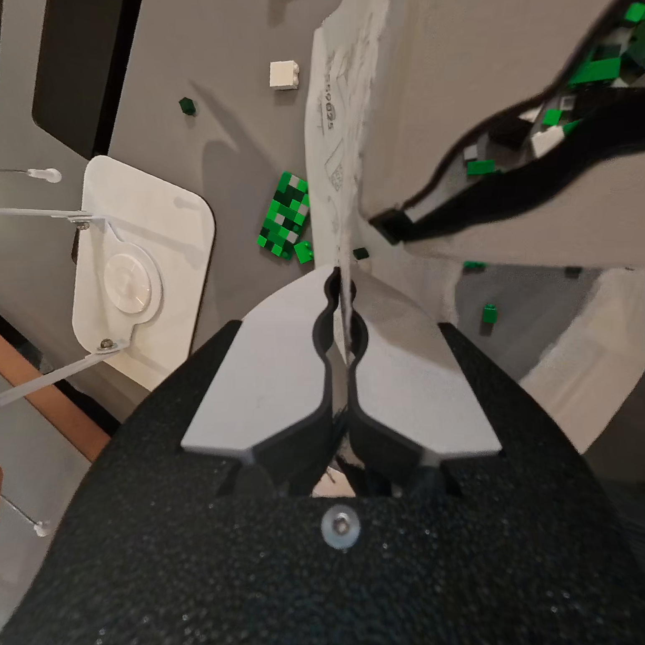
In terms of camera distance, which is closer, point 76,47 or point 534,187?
point 534,187

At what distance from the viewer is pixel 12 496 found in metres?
0.50

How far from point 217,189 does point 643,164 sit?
301mm

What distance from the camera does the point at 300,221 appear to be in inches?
10.31

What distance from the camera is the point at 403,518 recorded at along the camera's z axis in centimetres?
5.3

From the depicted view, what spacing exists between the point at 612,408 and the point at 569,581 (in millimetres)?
116

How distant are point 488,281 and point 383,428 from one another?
0.638 feet

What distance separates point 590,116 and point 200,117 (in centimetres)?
30.7

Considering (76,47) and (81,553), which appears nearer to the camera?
(81,553)

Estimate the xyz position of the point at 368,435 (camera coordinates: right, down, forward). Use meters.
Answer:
(0.010, 0.023, 0.072)

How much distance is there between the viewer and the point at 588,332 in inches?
5.44

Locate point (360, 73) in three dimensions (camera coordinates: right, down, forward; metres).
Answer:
(0.011, -0.071, 0.088)

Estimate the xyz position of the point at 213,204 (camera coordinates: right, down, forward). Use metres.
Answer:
(-0.097, -0.107, 0.298)

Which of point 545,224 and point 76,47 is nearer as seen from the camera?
point 545,224

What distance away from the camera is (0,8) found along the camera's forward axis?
1.27m

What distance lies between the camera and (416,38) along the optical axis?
0.04m

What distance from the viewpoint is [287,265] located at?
0.937 feet

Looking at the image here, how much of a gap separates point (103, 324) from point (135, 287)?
0.08m

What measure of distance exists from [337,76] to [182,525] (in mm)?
129

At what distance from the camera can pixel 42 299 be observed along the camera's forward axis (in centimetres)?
43.5

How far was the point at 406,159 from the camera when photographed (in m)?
0.06
